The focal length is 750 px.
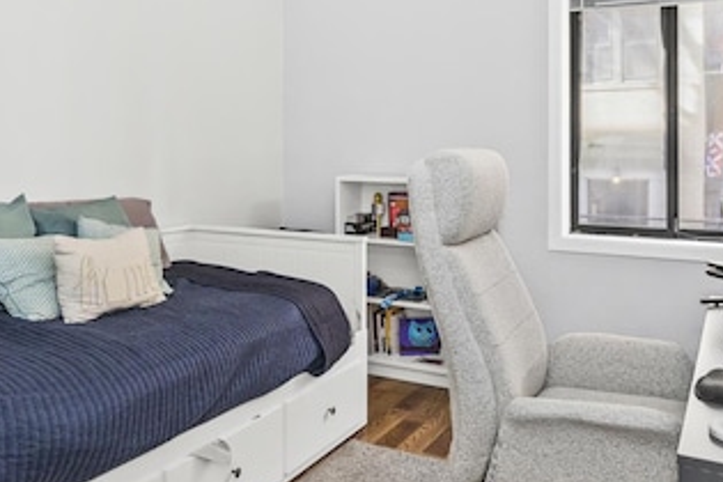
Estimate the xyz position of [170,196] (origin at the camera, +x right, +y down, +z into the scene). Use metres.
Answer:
(-0.91, -0.22, 3.53)

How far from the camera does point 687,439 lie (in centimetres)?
114

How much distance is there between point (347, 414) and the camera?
3085 millimetres

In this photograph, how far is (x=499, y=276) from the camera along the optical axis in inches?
77.6

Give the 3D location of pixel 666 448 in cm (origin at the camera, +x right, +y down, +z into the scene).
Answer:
(61, 41, 157)

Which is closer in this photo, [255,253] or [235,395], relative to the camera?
[235,395]

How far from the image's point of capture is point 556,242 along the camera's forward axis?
3540 millimetres

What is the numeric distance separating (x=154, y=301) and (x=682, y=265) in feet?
7.30

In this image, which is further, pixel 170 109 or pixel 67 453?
pixel 170 109

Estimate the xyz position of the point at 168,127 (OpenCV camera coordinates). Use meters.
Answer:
(-0.92, -0.55, 3.49)

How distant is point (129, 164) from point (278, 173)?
1.10 metres

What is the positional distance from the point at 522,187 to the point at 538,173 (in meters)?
0.10

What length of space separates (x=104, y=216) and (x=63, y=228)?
22cm

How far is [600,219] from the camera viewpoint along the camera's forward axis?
372cm

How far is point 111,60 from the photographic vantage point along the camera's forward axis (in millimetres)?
3159

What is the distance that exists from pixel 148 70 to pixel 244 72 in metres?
0.68

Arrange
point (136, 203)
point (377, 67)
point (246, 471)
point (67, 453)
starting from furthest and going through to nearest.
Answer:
point (377, 67) > point (136, 203) > point (246, 471) > point (67, 453)

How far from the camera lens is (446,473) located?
280cm

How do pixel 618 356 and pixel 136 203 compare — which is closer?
pixel 618 356

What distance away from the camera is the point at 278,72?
418 centimetres

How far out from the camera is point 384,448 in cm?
302

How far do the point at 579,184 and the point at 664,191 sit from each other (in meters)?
0.39

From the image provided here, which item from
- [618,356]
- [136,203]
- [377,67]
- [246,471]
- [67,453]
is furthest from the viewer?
[377,67]
